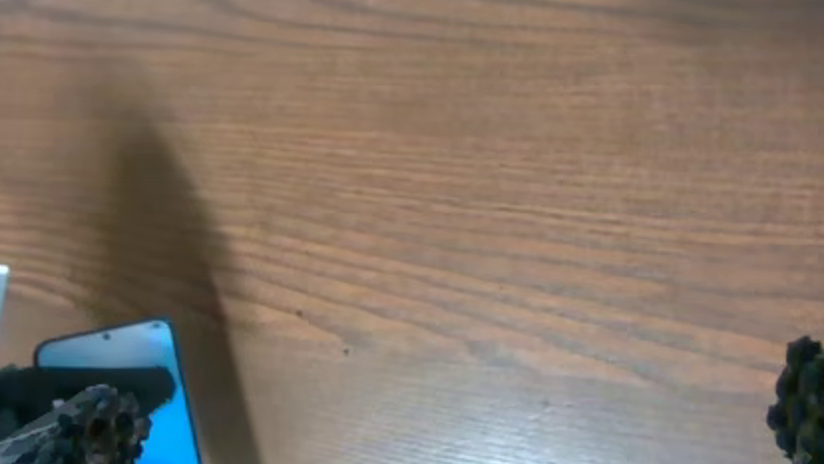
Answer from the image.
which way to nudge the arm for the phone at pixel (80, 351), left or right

left

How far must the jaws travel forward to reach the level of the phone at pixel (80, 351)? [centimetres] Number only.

21.8

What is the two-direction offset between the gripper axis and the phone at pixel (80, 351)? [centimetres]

left: 19.9, down: 16.5

